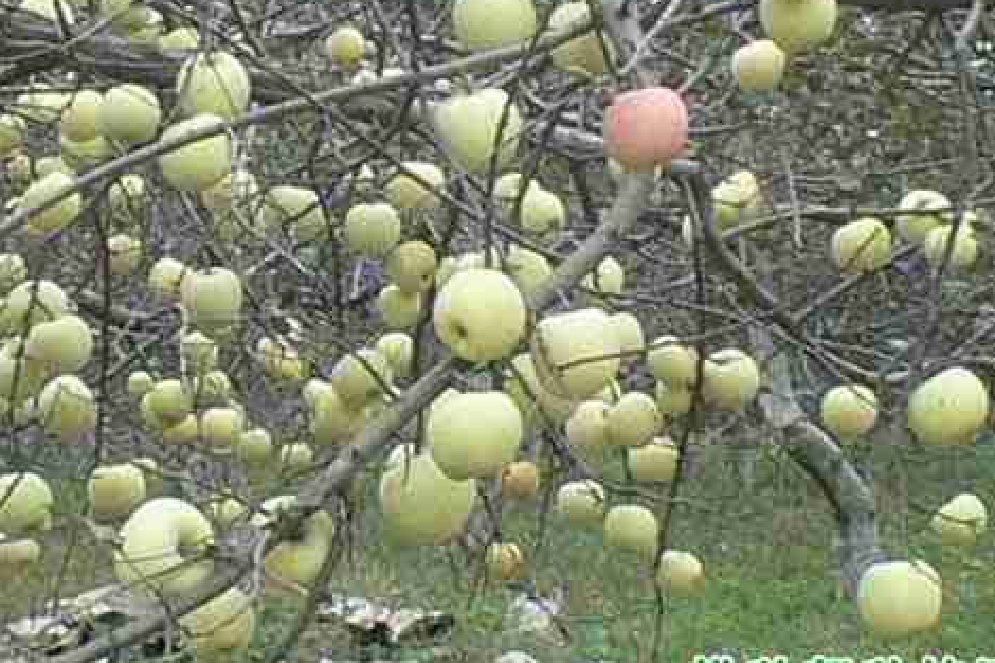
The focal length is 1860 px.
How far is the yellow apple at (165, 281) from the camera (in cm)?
275.4
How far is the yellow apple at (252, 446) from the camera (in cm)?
297.9
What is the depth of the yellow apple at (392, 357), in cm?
217.4
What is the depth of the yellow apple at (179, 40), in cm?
249.2
